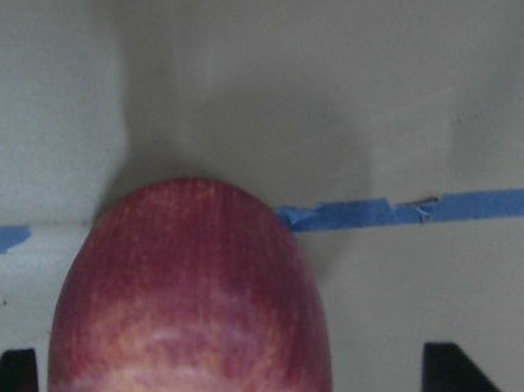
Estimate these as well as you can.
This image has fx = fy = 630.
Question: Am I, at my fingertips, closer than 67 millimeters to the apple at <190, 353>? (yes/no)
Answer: Yes.

